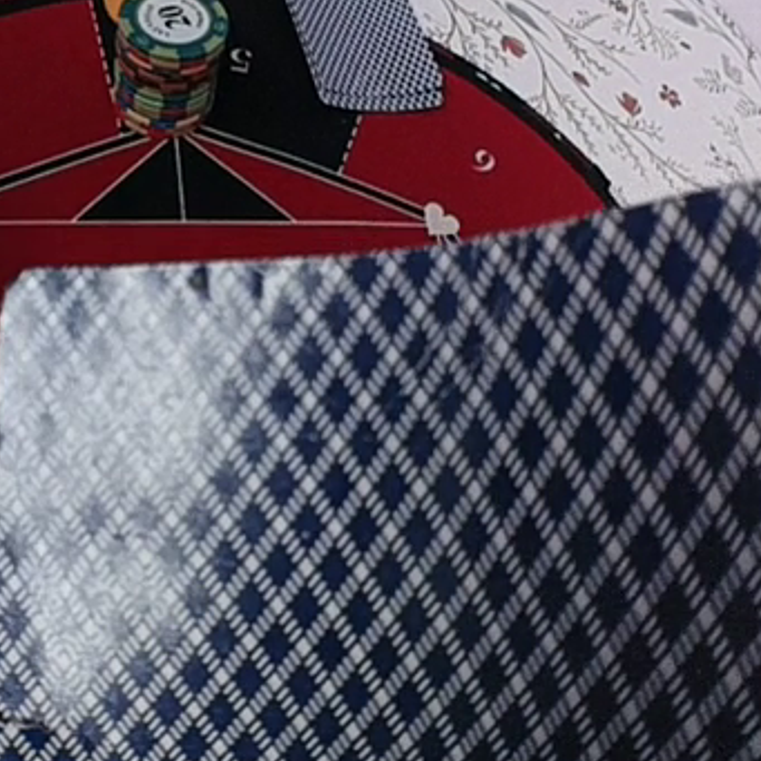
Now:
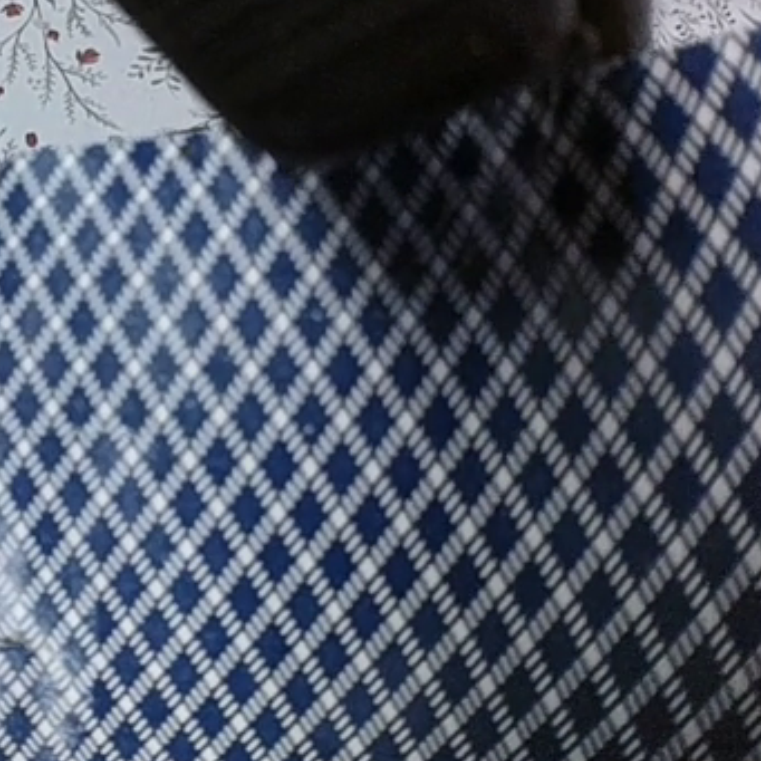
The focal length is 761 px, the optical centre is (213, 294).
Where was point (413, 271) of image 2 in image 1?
moved
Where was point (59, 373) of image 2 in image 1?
moved
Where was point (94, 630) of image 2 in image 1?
moved
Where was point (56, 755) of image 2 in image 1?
moved
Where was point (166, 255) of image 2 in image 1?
moved
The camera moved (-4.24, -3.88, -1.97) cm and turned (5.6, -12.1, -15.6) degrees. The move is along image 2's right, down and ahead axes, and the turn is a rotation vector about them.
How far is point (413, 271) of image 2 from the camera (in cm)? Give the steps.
Same point in image 1: it moved, so can't triangulate
Depth by eye ≈ 4.3 cm
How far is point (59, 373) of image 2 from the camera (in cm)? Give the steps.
Same point in image 1: it moved, so can't triangulate
Depth by eye ≈ 5.3 cm
